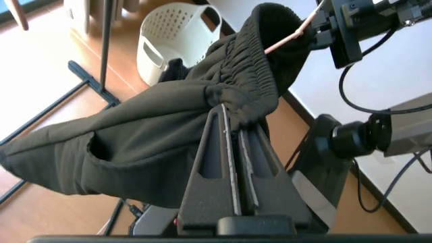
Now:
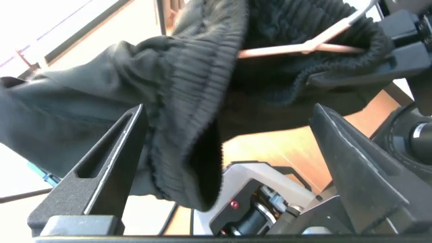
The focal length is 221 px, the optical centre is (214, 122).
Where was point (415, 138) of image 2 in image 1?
[334, 137]
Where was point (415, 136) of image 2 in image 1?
[334, 135]
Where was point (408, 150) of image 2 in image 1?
[330, 147]
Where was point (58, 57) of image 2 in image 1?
out of view
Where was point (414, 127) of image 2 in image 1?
[332, 129]
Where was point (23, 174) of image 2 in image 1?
out of view
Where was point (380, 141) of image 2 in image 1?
[311, 141]
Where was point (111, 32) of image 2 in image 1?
[26, 32]
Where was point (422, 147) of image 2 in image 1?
[339, 144]
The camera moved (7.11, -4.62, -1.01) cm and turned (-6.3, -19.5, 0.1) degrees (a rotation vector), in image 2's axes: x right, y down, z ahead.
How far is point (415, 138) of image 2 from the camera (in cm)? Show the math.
Match in image 1: (334, 137)
Lens distortion: small
With the camera's turn undone = (334, 137) rotated by (6.3, 19.5, -0.1) degrees = (459, 113)
Parallax in x = 459 − 415 = 44 px
Pixels from centre = 459 − 214 = 245 px
Depth = (focal length × move right − pixels from centre × move ahead) / parallax = (221 × 7.11 − 245 × (-1.01)) / 44 = (1571.31 − (-247.45)) / 44 = 1818.76 / 44 = 41.3 cm
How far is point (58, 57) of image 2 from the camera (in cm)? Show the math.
Match in image 1: out of view, so can't triangulate
Depth ≈ 114.3 cm
